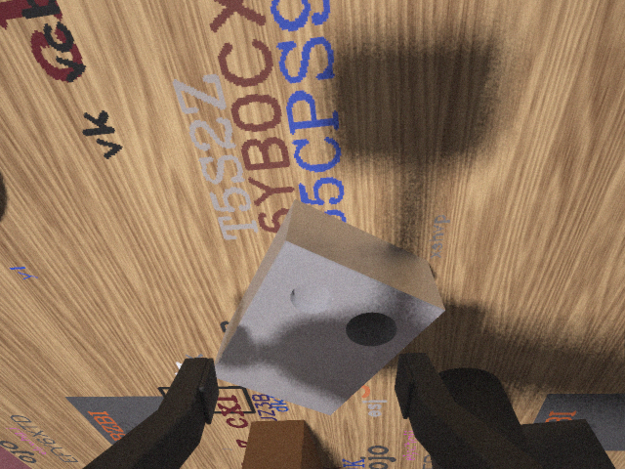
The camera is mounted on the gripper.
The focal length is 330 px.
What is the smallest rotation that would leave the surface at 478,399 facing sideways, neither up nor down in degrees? 1 degree
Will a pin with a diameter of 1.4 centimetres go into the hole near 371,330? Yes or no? yes
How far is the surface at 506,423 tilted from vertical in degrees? 1 degree
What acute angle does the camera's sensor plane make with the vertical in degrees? 56 degrees
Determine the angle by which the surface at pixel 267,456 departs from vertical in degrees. 0 degrees
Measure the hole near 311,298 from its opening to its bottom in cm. 0.5 centimetres
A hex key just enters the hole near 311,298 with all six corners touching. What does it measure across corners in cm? 1.7 centimetres
